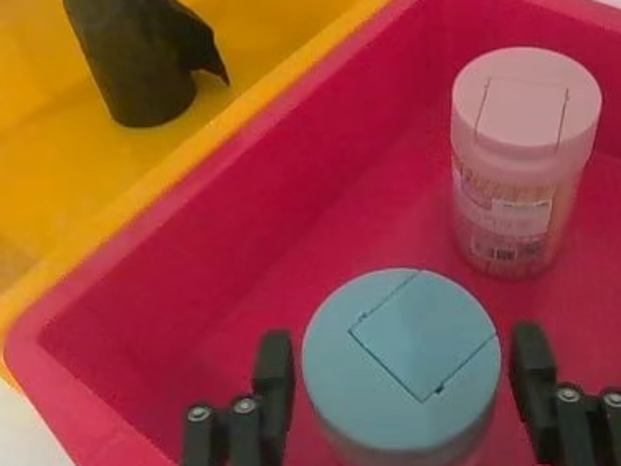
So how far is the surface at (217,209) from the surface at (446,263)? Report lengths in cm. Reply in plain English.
Best guess: 9.7 cm.
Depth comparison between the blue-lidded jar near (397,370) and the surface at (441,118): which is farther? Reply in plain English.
The farther one is the surface at (441,118).
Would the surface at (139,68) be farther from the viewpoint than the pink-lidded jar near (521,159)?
yes
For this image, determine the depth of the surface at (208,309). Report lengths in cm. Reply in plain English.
25.4 cm, roughly.
